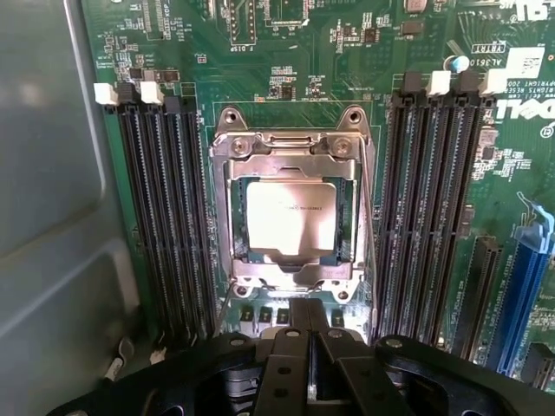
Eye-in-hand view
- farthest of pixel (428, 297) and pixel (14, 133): pixel (428, 297)
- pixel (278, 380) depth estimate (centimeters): 8.1
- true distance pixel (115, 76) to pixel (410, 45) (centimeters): 12.9
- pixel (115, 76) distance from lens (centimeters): 15.5
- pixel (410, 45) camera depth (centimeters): 13.8
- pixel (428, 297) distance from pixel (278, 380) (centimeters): 12.7
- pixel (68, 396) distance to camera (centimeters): 15.1
